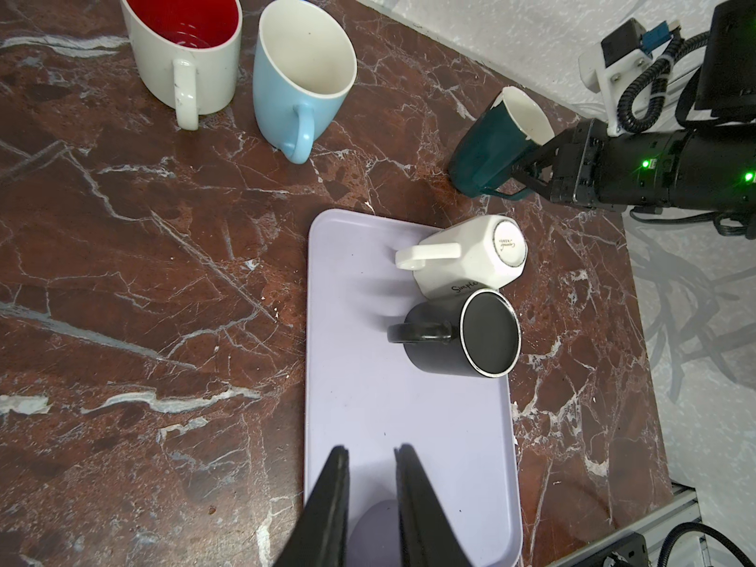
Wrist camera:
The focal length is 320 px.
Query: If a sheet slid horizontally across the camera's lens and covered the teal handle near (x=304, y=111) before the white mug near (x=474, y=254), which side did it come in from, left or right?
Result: left
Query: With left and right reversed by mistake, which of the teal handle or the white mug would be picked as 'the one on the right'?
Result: the teal handle
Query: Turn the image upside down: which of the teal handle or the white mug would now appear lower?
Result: the teal handle
